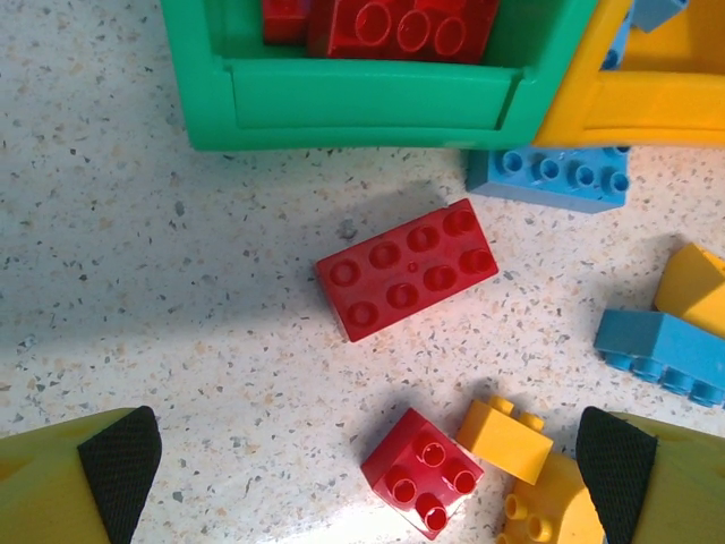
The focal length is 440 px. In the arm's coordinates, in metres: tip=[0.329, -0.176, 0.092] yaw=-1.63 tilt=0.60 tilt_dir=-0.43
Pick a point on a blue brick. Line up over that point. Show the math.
Blue brick: pixel (580, 180)
Where the gripper would land: (319, 375)
Gap right in the image ≈ 0.101 m
Gap up in the image ≈ 0.077 m
Image right, in the arm's axes = (cos(yaw), sin(yaw)) = (cos(-1.63), sin(-1.63)) = (-0.059, -0.998)
Image up, in the arm's axes = (-sin(yaw), cos(yaw)) = (0.998, -0.059)
Move = gap right × image right + gap up × image up = 0.101 × (-0.059, -0.998) + 0.077 × (0.998, -0.059) = (0.071, -0.105) m
Goal = tip + move = (0.329, -0.176) + (0.071, -0.105) = (0.400, -0.281) m
Distance to move = √(0.071² + (-0.105)²) = 0.127 m
Already lined up (within 0.02 m)? 0.127 ≥ 0.02, so no
